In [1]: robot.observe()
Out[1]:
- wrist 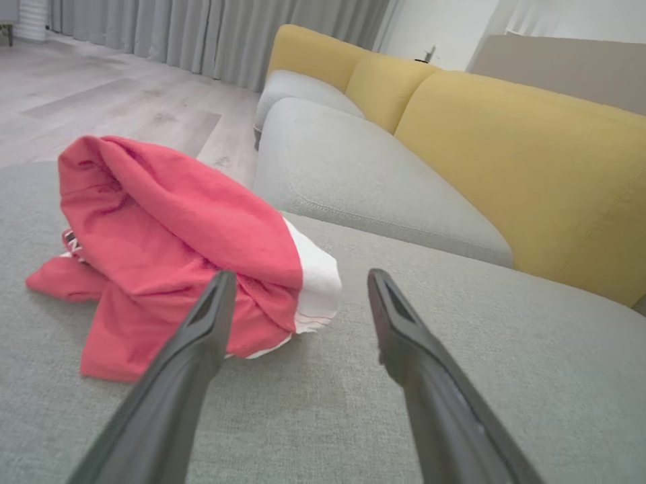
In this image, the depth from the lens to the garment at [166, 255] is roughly 7.2 in.
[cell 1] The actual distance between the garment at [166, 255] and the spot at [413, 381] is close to 6.2 in.
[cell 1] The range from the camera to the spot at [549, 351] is 13.5 in.
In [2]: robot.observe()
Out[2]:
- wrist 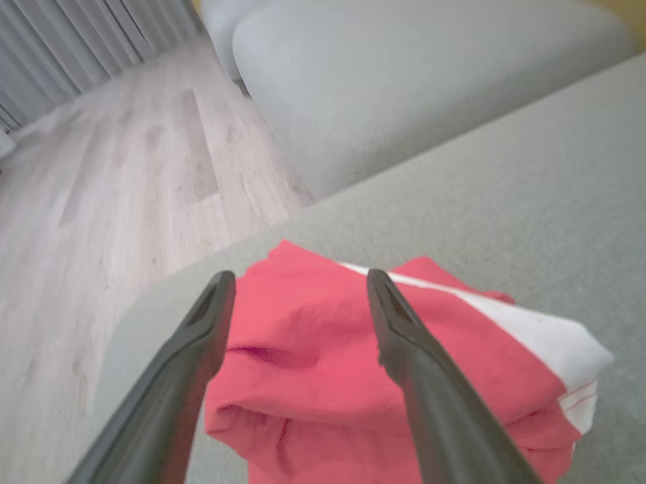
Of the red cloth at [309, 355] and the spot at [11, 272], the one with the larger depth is the spot at [11, 272].
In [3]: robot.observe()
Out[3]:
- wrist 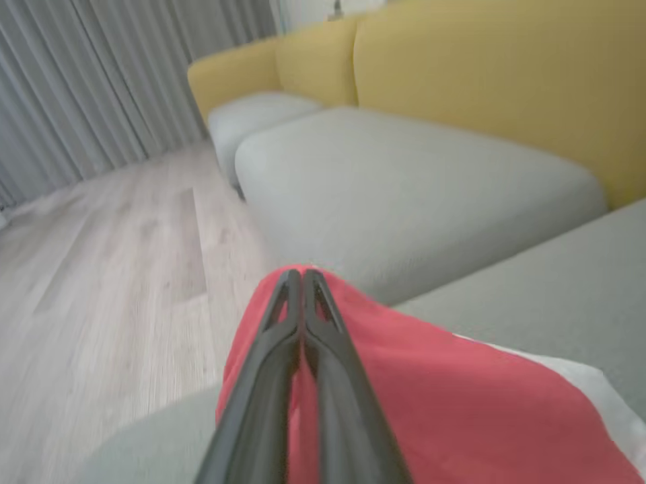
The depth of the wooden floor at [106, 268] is 55.4 in.
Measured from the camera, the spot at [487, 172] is 25.6 in away.
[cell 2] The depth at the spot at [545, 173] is 12.1 in.
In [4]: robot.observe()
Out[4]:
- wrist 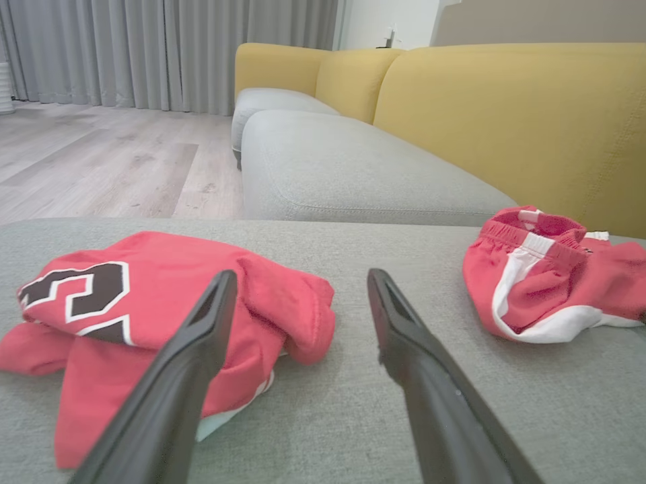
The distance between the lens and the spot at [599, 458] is 6.8 in.
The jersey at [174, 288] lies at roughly 6.4 in from the camera.
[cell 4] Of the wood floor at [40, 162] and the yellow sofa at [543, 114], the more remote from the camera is the wood floor.
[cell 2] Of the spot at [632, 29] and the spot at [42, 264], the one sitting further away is the spot at [42, 264].
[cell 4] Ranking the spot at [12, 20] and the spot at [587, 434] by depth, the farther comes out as the spot at [12, 20].
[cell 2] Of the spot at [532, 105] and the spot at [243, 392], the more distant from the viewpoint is the spot at [532, 105].
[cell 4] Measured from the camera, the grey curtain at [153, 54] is 116.8 in away.
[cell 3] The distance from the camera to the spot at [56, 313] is 46.8 in.
